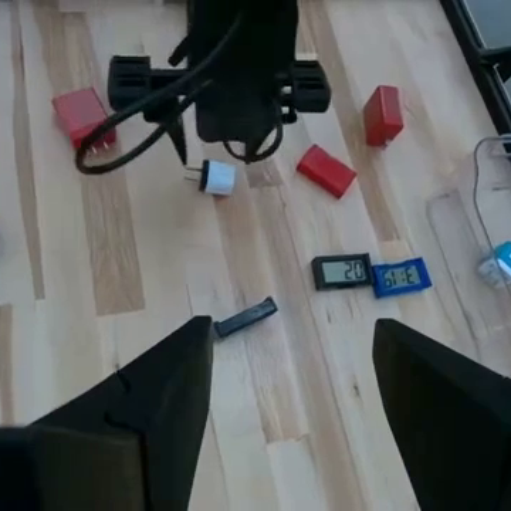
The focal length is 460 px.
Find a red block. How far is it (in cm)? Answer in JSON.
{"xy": [327, 169], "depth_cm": 52.5}
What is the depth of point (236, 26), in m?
0.254
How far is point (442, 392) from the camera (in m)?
0.074
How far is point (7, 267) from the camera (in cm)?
43.5
